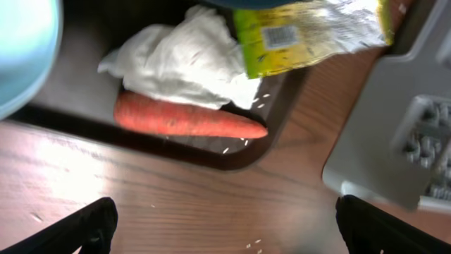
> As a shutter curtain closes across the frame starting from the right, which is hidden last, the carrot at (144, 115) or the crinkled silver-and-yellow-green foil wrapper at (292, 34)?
the carrot
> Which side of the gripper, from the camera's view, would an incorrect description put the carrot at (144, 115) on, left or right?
right
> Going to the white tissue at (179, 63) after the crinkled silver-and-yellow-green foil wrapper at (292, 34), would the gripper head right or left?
left
